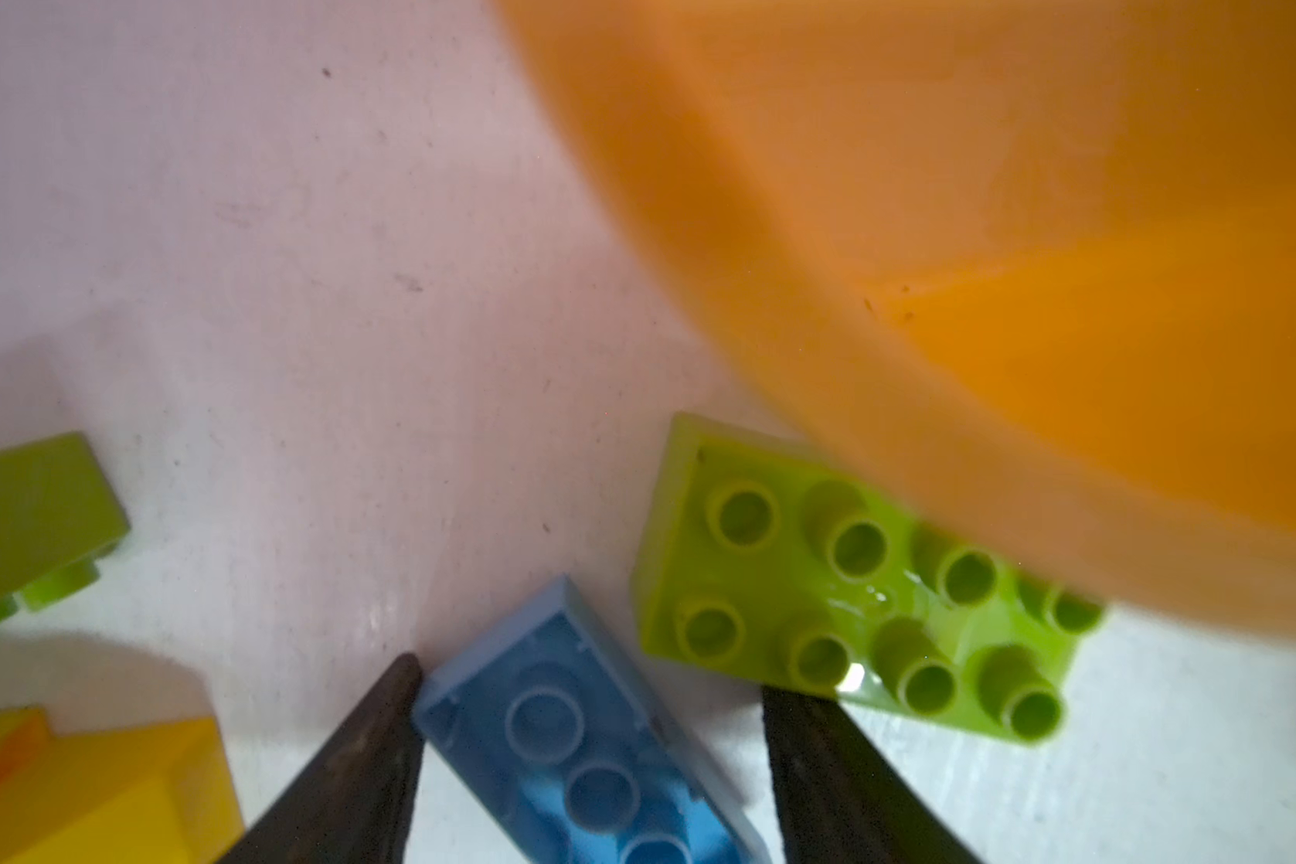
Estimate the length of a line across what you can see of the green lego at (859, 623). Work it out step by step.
True size ≈ 2.7 cm
Endpoints: (840, 698), (891, 503)
Size in pixels = √((891 - 840)² + (698 - 503)²) = 202 px
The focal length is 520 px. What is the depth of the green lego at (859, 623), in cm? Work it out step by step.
Depth = focal length · true size / size in pixels = 520 · 2.7 / 202 = 7.0 cm
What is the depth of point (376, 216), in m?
0.09
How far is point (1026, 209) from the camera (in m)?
0.08
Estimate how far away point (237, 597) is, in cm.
9.5
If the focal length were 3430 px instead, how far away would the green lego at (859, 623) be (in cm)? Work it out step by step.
Depth = focal length · true size / size in pixels = 3430 · 2.7 / 202 = 45.8 cm
